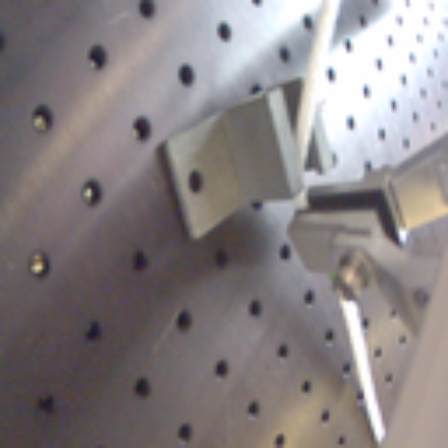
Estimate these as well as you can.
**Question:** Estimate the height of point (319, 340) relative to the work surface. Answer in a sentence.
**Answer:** Point (319, 340) is 0.000 m above the work surface.

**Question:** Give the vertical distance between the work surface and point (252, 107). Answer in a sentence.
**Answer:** Measured up from the work surface, point (252, 107) is at 0.020 m.

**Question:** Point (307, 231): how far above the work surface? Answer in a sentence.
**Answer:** Relative to the work surface, the height of point (307, 231) is 0.034 m.

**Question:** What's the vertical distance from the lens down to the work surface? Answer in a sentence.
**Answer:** The lens's height over the work surface is 0.120 m.

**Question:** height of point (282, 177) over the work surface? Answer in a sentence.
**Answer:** Measured up from the work surface, point (282, 177) is at 0.027 m.

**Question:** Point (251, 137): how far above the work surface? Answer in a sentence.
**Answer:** Measured up from the work surface, point (251, 137) is at 0.016 m.

